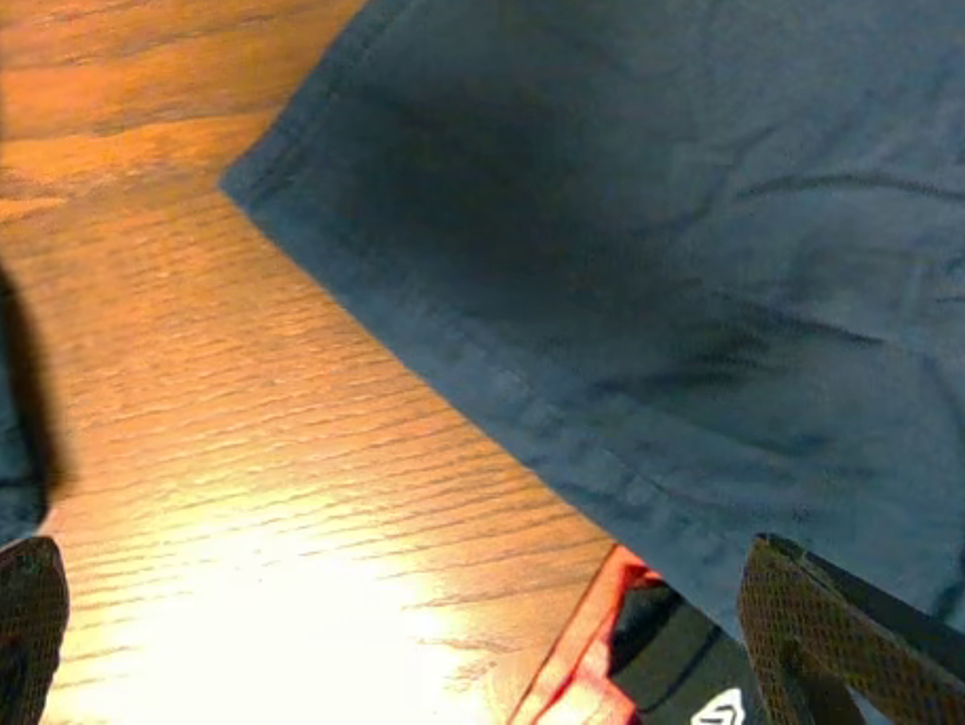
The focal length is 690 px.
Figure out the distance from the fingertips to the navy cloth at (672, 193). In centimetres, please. Around 18.3 centimetres, I'd say.
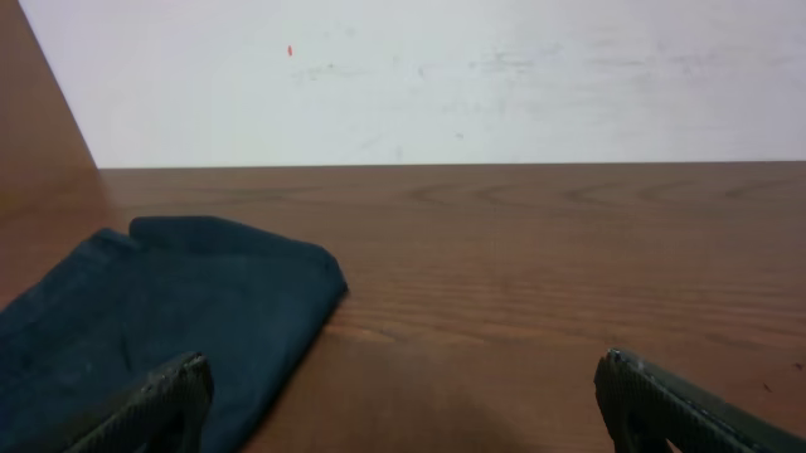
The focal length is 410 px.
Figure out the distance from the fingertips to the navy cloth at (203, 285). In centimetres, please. Around 28.9 centimetres, I'd say.
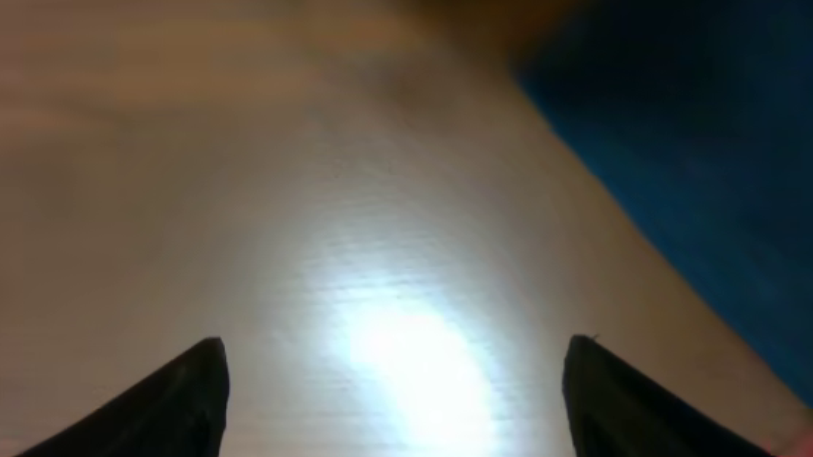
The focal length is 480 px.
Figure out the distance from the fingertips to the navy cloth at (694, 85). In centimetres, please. Around 13.2 centimetres, I'd say.
